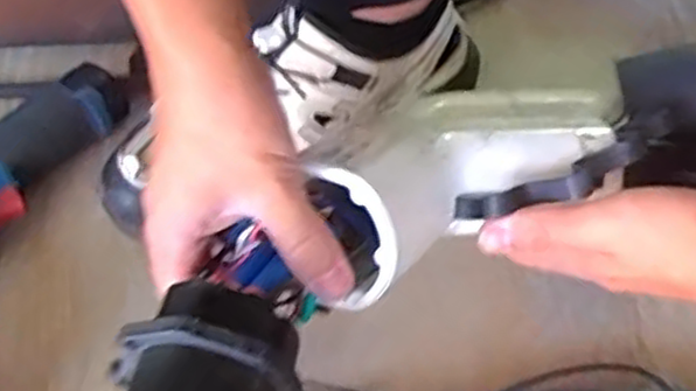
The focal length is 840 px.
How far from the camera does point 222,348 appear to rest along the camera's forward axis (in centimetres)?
31.4

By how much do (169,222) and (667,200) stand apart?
219 millimetres

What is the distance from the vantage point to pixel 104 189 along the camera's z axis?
1.691ft

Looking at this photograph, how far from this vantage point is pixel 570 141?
0.44 metres

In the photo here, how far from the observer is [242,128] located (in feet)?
1.15

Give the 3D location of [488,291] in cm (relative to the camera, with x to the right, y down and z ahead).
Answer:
(8.7, 5.9, 53.6)

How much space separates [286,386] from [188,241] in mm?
81

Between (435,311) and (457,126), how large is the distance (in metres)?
0.14

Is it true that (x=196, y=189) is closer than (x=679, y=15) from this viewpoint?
Yes

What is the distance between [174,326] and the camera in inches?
12.46

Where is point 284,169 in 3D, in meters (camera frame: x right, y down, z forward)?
(-0.027, -0.011, 0.356)

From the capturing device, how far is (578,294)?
20.99 inches

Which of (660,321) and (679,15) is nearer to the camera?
(660,321)

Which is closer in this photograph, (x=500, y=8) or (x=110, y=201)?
(x=110, y=201)

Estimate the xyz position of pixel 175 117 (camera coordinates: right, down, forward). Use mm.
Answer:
(-73, -33, 350)

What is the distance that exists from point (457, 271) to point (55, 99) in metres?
0.29

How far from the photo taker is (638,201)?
0.39 metres

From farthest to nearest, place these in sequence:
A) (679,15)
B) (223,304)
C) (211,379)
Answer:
1. (679,15)
2. (223,304)
3. (211,379)

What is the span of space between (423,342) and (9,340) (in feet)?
0.83

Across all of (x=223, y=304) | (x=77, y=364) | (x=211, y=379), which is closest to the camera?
(x=211, y=379)

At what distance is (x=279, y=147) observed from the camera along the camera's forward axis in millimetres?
356

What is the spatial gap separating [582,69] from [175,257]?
397 mm

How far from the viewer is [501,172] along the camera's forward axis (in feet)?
1.41
